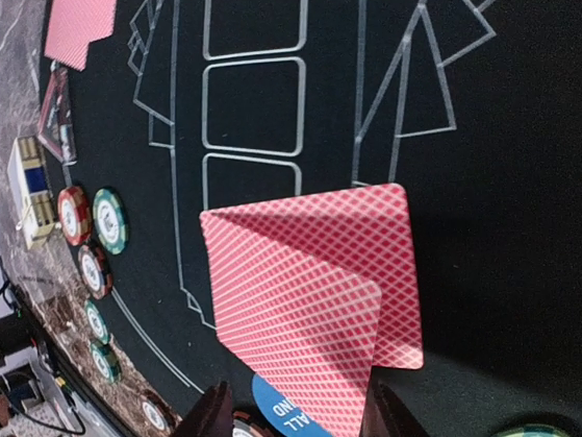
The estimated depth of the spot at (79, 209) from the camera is 8 inches.
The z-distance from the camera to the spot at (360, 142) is 4 inches.
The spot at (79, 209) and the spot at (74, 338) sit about 8 inches from each other.
